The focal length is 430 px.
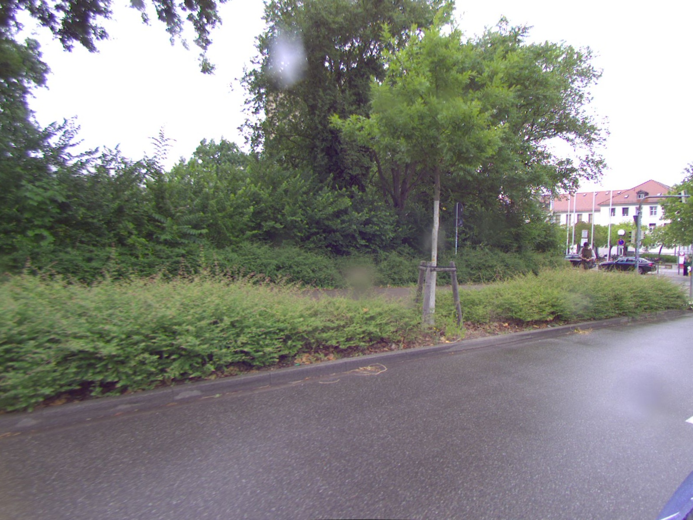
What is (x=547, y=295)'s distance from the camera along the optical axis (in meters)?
8.61

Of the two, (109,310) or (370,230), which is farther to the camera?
(370,230)

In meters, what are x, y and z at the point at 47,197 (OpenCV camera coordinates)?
(-6.09, -1.23, 9.02)

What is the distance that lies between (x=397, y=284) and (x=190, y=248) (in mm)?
6619

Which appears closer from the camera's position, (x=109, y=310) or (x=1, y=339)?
(x=1, y=339)

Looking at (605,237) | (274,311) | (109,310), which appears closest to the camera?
(109,310)

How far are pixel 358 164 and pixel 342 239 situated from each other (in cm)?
247

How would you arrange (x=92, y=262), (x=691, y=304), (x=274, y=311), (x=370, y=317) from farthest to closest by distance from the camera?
(x=691, y=304), (x=92, y=262), (x=370, y=317), (x=274, y=311)

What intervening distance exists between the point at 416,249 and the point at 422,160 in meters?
9.88

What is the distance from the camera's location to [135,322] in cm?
425

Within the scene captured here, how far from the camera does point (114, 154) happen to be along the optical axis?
1048cm

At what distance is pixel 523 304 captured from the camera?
8337mm

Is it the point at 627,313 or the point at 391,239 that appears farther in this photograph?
the point at 391,239

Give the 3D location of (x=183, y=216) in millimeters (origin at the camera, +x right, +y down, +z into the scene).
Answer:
(-4057, -1057, 10902)

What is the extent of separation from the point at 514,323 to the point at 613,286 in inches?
138

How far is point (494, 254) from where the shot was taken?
18095mm

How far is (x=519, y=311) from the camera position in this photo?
8.03m

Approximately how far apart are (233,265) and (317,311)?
5.34 m

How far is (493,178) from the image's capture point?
1977 centimetres

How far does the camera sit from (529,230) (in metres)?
20.9

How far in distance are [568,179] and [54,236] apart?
1212 inches

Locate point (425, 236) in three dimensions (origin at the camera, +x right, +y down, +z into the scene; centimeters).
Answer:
(337, -94, 1795)

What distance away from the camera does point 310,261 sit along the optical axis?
12.6 meters
